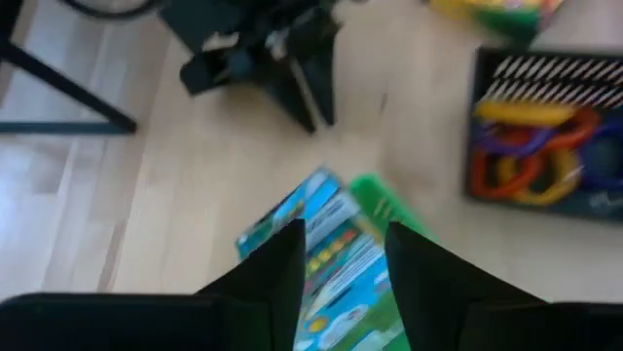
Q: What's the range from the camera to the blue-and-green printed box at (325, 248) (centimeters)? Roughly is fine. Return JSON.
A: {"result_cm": 16}
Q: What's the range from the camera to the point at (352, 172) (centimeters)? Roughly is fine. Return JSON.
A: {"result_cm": 28}
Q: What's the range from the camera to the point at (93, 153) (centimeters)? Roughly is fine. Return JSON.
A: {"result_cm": 34}
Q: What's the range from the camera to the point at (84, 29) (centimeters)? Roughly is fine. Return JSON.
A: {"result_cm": 39}
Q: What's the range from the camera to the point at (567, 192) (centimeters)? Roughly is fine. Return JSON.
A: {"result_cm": 23}
